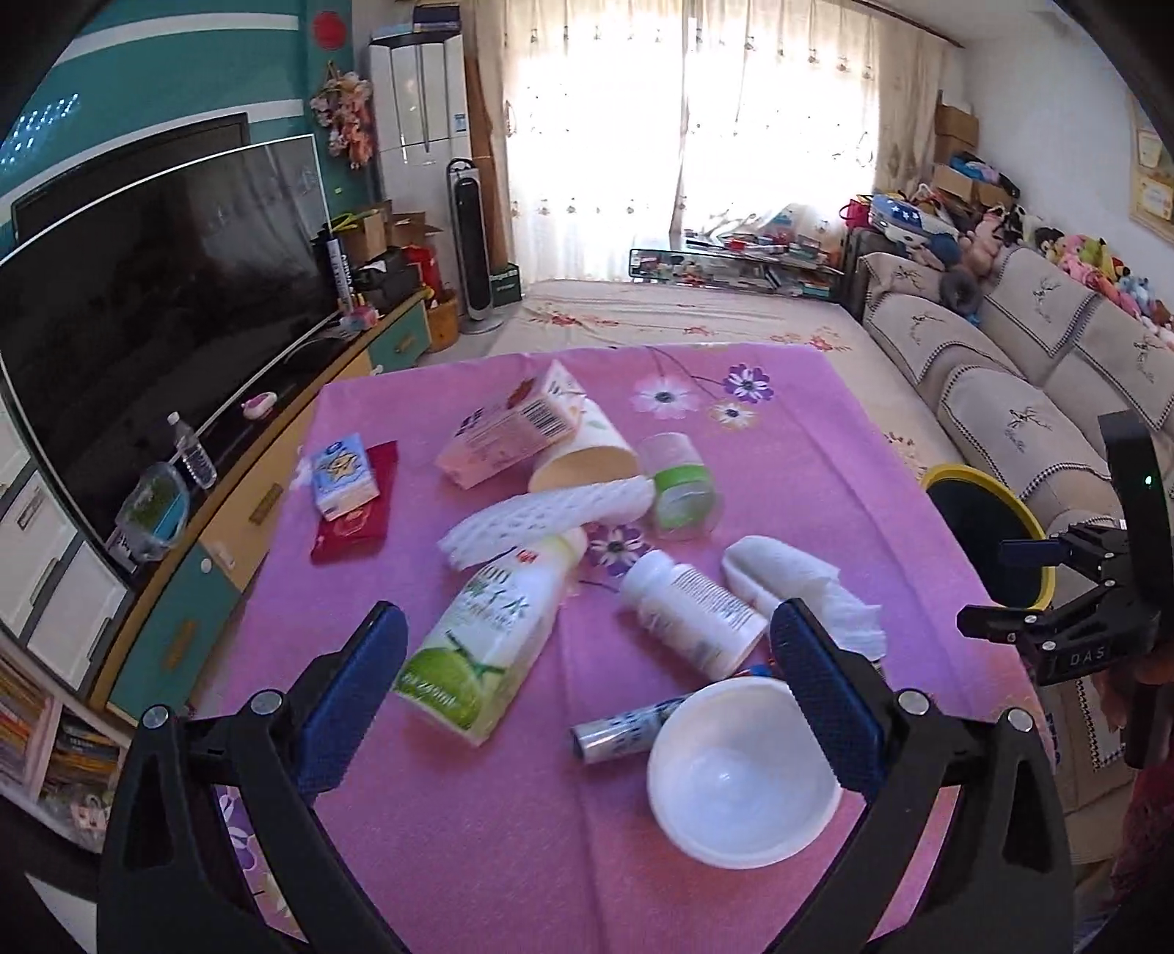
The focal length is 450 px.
Query: Turn this picture through a full turn: is the small blue carton located at (x=345, y=478) then on the left or right of it?
Result: Left
Query: Working leftmost-first in the camera view, which should be grasped before the other, the red packet located at (x=360, y=514) or the white bowl-shaped cup located at (x=742, y=771)?
Result: The red packet
Query: If the items were numbered upward starting from the bottom of the picture, which of the white bowl-shaped cup located at (x=742, y=771) or the paper cup located at (x=588, y=456) gets the larger number?
Result: The paper cup
Query: If a portrait-mode effect kept the foreground crisp and blurred the background, which of the red packet located at (x=360, y=514) or the white bowl-shaped cup located at (x=742, y=771) would end up sharper?
Result: The white bowl-shaped cup
Query: Which is nearer the right edge of the frame, the green-and-white drink bottle located at (x=485, y=639) or the white bowl-shaped cup located at (x=742, y=771)?
Result: The white bowl-shaped cup
Query: Suppose both were swapped for identical balls at the same spots. Which ball would appear larger, the paper cup located at (x=588, y=456) or the white bowl-shaped cup located at (x=742, y=771)?
Result: The white bowl-shaped cup
